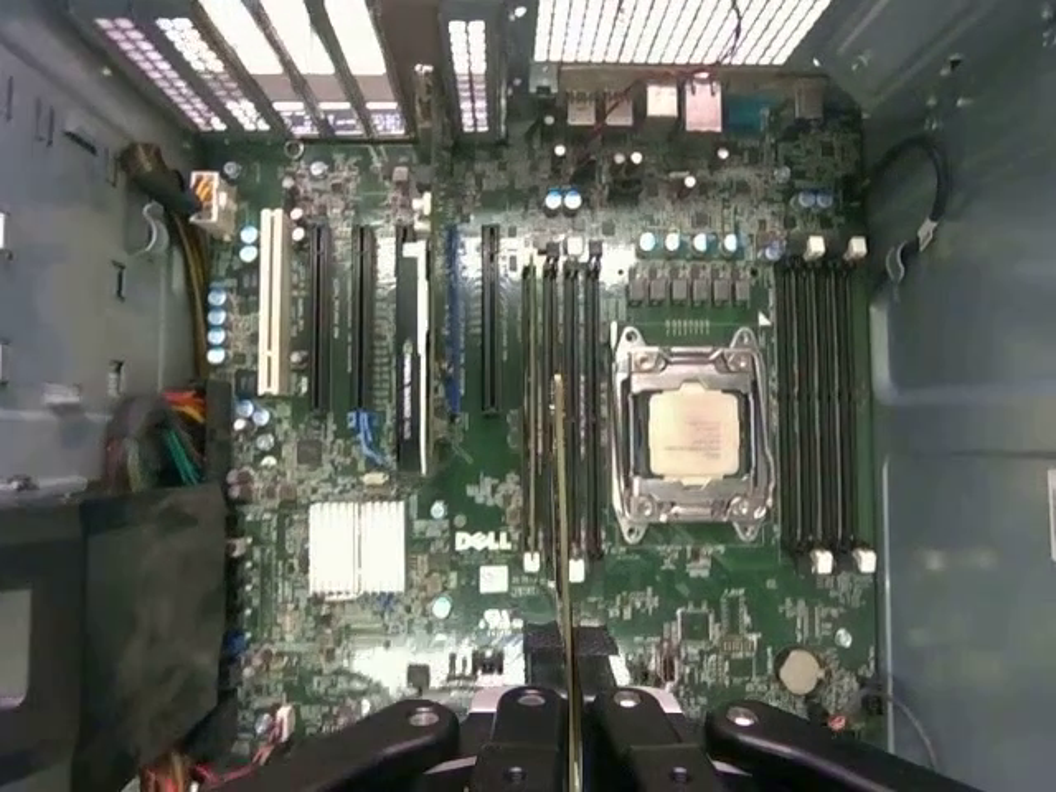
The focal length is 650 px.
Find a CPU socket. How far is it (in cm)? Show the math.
Pixel: (690, 413)
Endpoints: (690, 348), (693, 522)
Apparent size = √((693 - 690)² + (522 - 348)²) = 174 px
Real size ≈ 8.4 cm
Distance = focal length · real size / apparent size = 650 · 8.4 / 174 = 31.4 cm
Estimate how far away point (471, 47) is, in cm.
24.0
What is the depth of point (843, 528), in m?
0.31
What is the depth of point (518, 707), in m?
0.11
